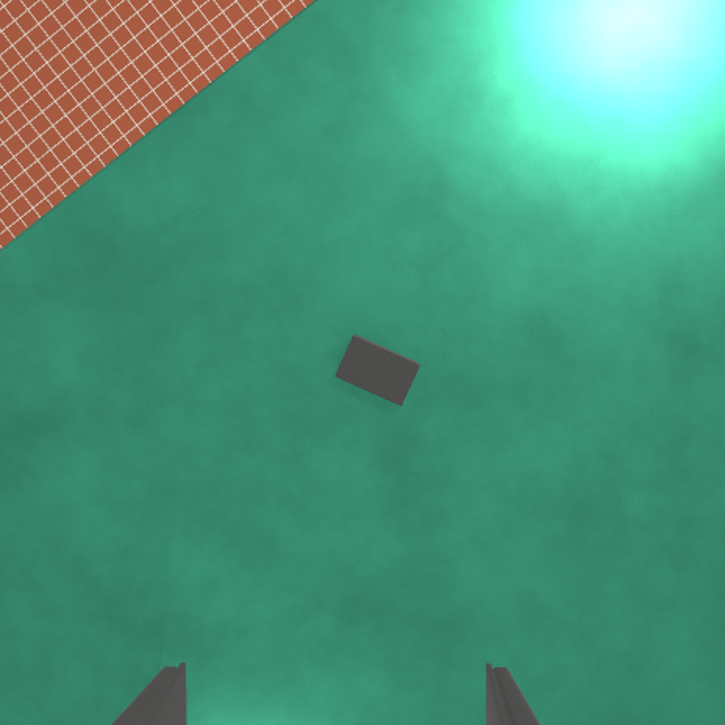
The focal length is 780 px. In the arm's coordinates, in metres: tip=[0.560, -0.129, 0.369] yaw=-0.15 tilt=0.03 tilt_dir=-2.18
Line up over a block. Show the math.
Block: pixel (377, 369)
Where the gripper would land: (379, 420)
Offset right in the image ≈ -0.001 m
Offset up in the image ≈ 0.031 m
Image right, in the arm's axes = (cos(yaw), sin(yaw)) = (cos(-0.15), sin(-0.15)) = (0.989, -0.149)
Image up, in the arm's axes = (-sin(yaw), cos(yaw)) = (0.149, 0.989)
Move = offset right * image right + offset up * image up = -0.001 * (0.989, -0.149) + 0.031 * (0.149, 0.989) = (0.004, 0.031) m
Goal = tip + move = (0.560, -0.129) + (0.004, 0.031) = (0.564, -0.098) m
Length of the move = sqrt(0.004^2 + 0.031^2) = 0.031 m
Lined up already (within 0.02 m)? 0.031 >= 0.02, so no
